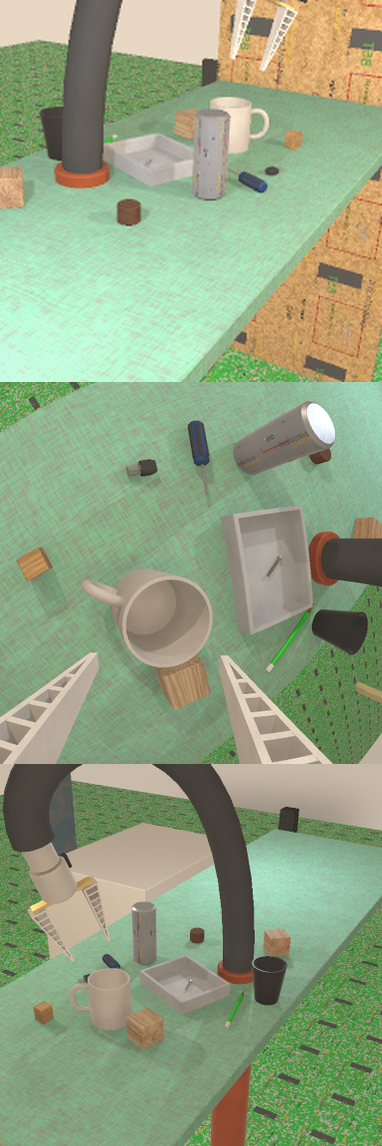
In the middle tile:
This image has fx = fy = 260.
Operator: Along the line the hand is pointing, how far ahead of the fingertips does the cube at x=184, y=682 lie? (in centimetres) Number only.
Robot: 12
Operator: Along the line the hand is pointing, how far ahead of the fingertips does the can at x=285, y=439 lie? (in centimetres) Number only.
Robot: 12
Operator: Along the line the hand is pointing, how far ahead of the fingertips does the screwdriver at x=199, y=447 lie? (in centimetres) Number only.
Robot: 17
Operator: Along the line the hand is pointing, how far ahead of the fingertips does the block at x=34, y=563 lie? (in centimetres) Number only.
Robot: 9
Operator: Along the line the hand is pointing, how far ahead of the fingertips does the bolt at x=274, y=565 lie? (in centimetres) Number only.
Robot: 22
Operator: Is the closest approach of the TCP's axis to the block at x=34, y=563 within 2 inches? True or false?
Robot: false
